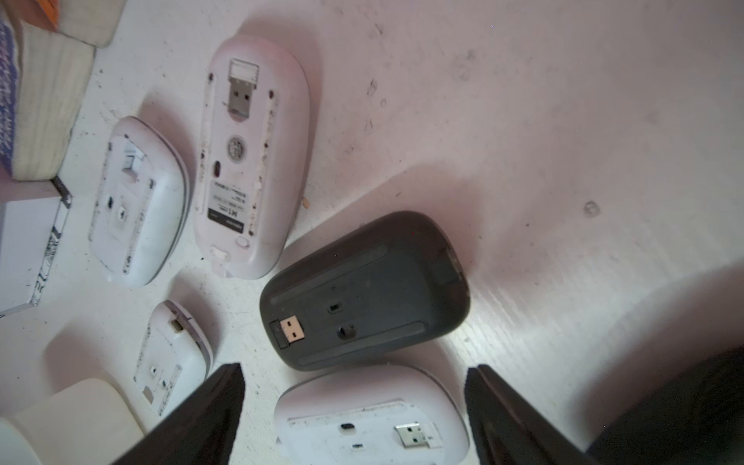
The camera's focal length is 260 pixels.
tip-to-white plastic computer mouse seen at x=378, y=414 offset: right: 0.3in, then down: 1.9in, then forward: 0.7in
